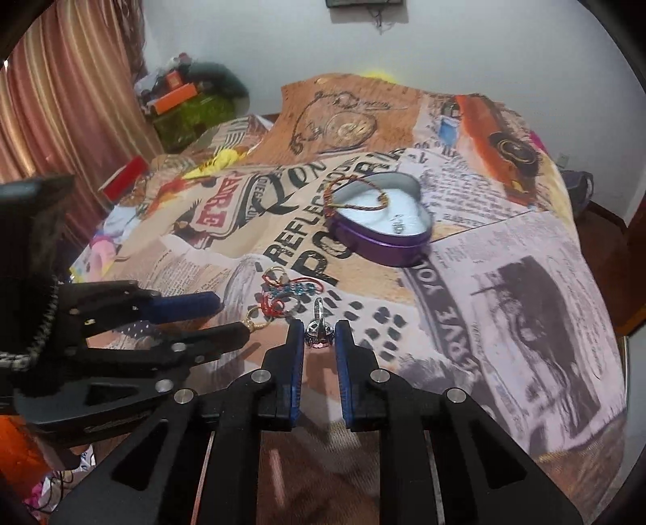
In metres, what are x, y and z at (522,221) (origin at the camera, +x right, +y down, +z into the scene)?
(0.238, -0.052, 0.208)

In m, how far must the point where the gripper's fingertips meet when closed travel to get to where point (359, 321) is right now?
0.056

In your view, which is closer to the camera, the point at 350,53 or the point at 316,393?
the point at 316,393

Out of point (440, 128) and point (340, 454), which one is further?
point (440, 128)

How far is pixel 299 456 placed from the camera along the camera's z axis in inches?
3.86

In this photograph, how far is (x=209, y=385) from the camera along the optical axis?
13.8 cm

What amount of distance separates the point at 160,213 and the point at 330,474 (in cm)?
40.3

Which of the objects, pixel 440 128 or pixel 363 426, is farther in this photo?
pixel 440 128

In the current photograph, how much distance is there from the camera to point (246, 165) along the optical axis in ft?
1.779

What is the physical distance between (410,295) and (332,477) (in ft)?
0.451

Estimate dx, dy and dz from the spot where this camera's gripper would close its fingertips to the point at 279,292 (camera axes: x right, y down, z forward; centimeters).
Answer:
(-2.9, -1.6, 6.6)

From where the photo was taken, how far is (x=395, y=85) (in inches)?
24.64

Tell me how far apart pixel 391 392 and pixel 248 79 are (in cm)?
186.8

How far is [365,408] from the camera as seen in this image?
0.222ft

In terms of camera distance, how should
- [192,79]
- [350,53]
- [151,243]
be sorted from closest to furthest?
[151,243], [350,53], [192,79]

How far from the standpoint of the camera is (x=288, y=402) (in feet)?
0.230

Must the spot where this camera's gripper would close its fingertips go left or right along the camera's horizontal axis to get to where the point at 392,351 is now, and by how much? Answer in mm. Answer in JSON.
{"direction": "right", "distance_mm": 51}

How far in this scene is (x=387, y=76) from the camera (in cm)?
103.8

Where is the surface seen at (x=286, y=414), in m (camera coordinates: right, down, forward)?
(-0.009, 0.045, 0.066)

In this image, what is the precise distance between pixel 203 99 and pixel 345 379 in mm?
1754

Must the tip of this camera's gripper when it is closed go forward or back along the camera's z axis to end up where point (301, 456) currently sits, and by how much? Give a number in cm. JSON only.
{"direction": "back", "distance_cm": 3.1}

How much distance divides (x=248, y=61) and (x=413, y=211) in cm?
169.9

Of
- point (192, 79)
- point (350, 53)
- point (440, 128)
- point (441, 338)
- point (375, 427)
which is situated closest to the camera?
point (375, 427)

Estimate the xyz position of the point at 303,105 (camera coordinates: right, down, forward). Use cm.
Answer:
(-3.0, -42.9, 56.3)

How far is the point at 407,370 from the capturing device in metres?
0.138

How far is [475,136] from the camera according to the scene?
466 millimetres

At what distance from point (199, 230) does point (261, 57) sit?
5.122 feet
